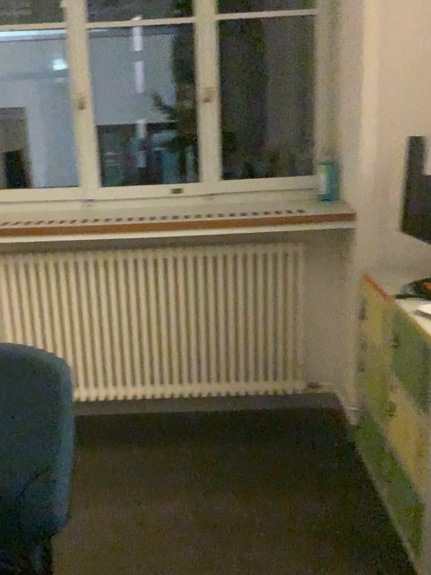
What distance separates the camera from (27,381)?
1.41 m

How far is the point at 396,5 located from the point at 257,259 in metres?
1.19

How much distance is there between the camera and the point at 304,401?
343 cm

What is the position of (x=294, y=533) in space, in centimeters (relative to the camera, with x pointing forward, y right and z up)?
(248, 28, -87)

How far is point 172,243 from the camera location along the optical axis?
3226mm

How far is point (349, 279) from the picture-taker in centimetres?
307

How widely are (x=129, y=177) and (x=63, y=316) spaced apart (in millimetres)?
728

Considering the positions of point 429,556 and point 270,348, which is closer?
point 429,556

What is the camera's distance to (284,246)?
327 centimetres

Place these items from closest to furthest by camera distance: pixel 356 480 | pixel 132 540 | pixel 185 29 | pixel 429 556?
1. pixel 429 556
2. pixel 132 540
3. pixel 356 480
4. pixel 185 29

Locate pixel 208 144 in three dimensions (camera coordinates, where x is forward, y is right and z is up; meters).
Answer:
(3.26, -0.03, 0.66)

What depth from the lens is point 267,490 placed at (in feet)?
9.07

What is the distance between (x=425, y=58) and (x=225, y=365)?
1.60 m

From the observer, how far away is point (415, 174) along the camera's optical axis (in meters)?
2.67

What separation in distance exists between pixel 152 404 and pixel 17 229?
1065mm

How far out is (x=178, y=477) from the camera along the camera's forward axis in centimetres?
289

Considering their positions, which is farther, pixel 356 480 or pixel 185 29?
pixel 185 29

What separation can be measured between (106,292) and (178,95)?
3.22 ft

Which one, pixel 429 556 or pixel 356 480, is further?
pixel 356 480

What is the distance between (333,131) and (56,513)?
7.29ft

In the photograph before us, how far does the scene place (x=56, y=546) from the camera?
2.44 meters

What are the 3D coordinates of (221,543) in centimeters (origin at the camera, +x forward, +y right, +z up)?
(243, 2, -89)

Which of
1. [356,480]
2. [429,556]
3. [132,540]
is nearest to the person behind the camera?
[429,556]
